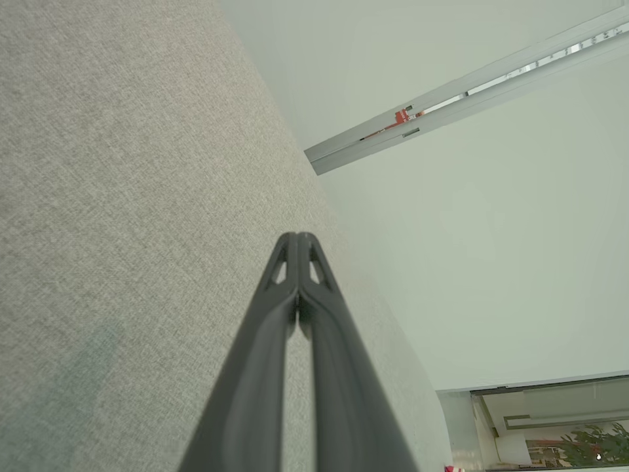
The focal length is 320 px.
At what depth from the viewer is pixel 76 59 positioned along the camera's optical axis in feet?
0.51

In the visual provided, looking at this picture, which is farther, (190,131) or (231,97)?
(231,97)

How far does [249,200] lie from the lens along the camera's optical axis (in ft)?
0.85

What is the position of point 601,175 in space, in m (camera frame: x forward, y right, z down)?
(0.672, 0.580, -0.123)

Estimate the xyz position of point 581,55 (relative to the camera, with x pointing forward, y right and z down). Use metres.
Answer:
(0.556, 0.459, -0.310)

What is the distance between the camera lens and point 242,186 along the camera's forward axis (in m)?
0.26

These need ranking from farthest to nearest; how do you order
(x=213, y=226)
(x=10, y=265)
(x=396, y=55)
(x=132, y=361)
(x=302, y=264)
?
1. (x=396, y=55)
2. (x=213, y=226)
3. (x=132, y=361)
4. (x=10, y=265)
5. (x=302, y=264)

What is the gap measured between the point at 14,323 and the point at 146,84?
158 millimetres

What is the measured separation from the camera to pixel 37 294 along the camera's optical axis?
0.385 ft

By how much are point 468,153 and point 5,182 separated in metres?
0.75

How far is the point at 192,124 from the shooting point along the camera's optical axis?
0.22 meters

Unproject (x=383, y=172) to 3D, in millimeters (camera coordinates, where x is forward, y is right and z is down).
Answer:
(751, 159, -148)

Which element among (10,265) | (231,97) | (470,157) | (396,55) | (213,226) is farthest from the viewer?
(470,157)

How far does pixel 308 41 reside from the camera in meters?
0.61

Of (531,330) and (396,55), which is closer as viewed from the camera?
(396,55)

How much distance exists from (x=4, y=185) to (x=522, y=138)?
783 millimetres

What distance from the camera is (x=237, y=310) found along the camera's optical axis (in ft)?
0.70

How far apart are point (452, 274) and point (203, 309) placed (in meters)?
0.83

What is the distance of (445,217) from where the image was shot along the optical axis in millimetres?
793

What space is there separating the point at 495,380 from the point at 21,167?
1340 millimetres

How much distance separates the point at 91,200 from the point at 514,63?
69.9 cm

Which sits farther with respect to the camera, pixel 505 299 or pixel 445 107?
pixel 505 299

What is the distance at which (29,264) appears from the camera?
117mm
